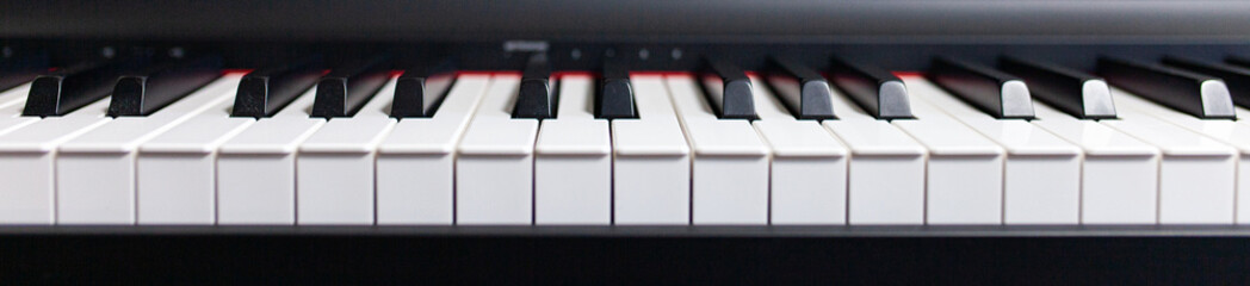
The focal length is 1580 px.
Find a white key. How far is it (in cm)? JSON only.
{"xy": [115, 159], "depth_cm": 50.2}
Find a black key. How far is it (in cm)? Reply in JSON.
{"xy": [1170, 86], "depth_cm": 60.9}
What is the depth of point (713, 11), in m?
0.642
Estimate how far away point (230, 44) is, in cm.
69.6
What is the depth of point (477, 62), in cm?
70.8
